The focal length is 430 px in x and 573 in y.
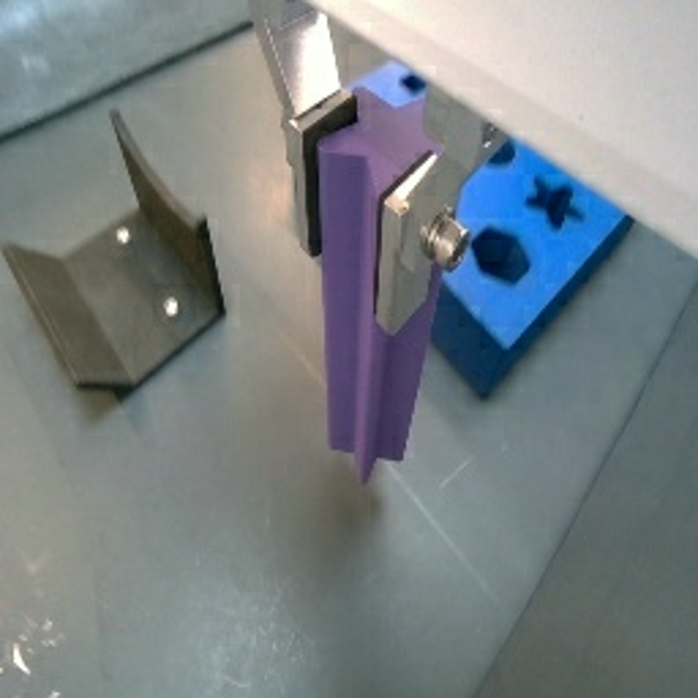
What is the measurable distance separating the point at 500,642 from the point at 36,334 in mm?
352

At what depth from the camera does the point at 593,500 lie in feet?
0.873

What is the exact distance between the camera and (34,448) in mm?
275

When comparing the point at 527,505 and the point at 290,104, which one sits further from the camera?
the point at 527,505

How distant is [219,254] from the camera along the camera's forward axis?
0.358 m

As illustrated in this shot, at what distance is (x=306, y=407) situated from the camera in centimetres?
29.8

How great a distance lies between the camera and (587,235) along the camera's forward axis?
1.033 ft

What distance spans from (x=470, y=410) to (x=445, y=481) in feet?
0.152

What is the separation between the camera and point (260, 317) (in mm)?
331

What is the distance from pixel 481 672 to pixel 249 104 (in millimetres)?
433

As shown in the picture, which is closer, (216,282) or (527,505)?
(527,505)

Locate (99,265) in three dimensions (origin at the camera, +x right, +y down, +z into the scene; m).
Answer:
(-0.192, -0.050, 0.336)

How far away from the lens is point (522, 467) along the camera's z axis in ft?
0.939

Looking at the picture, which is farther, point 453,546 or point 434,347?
point 434,347

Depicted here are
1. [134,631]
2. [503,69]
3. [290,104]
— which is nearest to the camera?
[503,69]

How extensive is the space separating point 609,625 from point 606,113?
0.219 m

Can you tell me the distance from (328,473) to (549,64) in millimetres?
237

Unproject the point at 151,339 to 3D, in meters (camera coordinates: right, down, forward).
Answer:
(-0.138, -0.005, 0.309)

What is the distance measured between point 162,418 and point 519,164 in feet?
1.026

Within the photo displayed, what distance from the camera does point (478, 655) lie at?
0.774 ft

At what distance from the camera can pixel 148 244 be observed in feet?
1.144

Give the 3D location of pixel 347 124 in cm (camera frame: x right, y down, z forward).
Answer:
(0.2, -5.4, 13.6)

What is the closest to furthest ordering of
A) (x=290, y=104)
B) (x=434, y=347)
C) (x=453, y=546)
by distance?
1. (x=290, y=104)
2. (x=453, y=546)
3. (x=434, y=347)
